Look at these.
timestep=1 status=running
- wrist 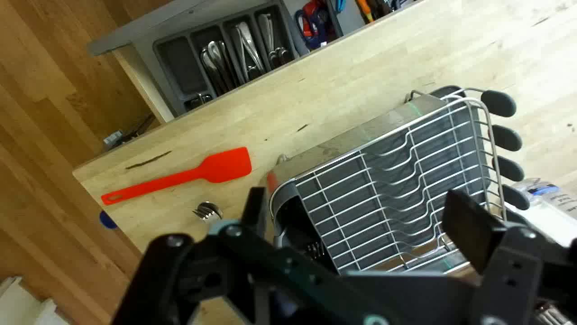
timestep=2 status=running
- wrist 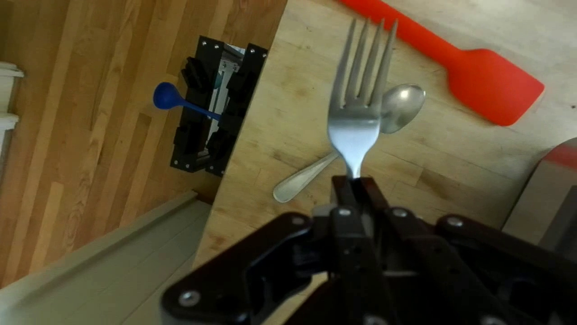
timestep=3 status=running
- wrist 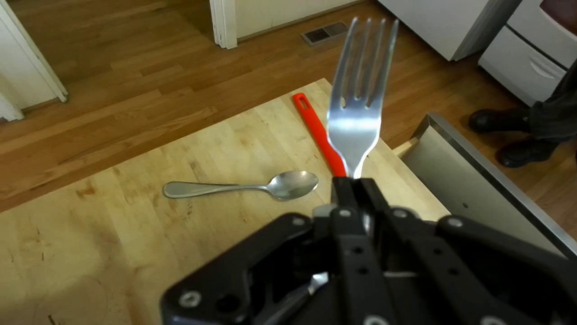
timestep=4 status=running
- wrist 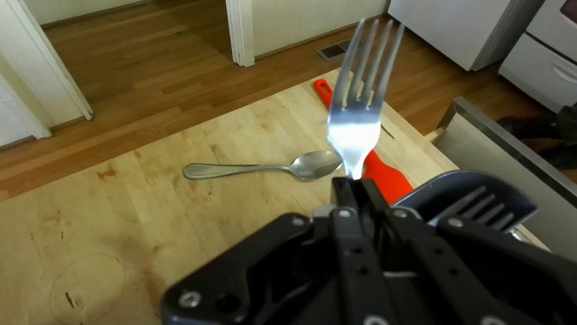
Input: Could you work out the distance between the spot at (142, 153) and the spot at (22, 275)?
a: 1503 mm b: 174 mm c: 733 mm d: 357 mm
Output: b
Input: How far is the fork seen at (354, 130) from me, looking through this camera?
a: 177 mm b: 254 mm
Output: a
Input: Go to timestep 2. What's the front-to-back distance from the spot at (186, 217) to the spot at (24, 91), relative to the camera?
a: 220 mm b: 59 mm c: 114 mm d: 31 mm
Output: a
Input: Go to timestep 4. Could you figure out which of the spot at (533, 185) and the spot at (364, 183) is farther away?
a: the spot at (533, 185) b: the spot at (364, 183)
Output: a
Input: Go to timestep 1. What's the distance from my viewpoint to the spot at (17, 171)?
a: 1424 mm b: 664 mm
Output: a
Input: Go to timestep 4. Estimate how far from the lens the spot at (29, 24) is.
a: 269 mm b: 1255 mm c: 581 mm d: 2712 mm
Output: b
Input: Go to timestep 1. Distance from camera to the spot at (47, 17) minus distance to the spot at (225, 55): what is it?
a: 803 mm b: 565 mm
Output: b
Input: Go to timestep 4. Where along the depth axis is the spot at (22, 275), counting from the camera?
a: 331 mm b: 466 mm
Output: a
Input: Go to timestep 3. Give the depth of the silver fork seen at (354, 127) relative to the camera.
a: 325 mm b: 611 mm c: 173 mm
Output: c
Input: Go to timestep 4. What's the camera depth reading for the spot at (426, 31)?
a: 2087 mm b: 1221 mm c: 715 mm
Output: a
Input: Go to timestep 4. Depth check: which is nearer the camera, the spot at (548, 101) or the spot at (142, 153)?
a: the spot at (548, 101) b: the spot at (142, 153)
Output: b
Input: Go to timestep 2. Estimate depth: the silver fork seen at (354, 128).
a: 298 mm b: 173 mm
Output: b
